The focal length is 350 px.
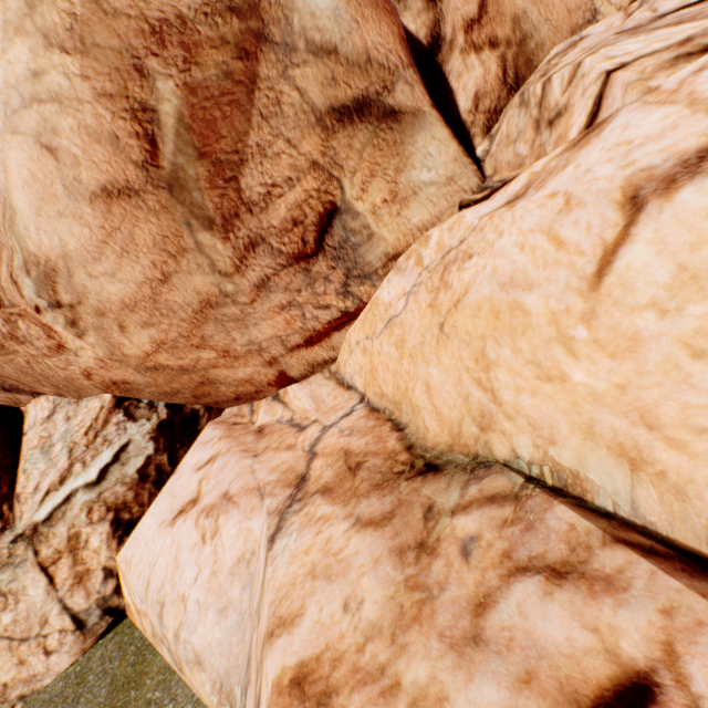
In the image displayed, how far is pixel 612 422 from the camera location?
274 centimetres

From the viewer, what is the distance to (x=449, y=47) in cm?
714

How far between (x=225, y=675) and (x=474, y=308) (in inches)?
197

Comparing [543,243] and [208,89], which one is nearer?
[543,243]

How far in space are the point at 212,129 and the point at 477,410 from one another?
542 centimetres

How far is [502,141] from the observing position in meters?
6.55

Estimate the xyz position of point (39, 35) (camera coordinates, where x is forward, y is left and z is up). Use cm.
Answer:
(431, 383, 387)

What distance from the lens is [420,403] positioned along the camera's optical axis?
15.3 ft

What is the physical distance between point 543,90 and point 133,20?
584 centimetres

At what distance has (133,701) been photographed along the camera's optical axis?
550 cm

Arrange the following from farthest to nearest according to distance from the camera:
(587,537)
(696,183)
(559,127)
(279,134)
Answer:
(279,134) > (559,127) > (696,183) > (587,537)

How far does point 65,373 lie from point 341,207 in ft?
19.5

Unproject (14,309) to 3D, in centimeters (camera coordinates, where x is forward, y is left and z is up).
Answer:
(580, 555, 73)

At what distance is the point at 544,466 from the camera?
10.2 ft

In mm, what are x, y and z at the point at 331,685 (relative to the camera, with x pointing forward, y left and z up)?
(2299, 147, -2152)

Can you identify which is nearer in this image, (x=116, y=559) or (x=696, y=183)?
(x=696, y=183)

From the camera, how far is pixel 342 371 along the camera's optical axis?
6973mm

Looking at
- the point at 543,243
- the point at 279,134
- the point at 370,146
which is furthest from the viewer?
the point at 370,146

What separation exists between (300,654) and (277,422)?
4.65 metres

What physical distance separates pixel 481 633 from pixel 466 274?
3.50 meters

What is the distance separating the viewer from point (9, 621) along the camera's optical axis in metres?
6.16

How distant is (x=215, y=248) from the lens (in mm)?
5344
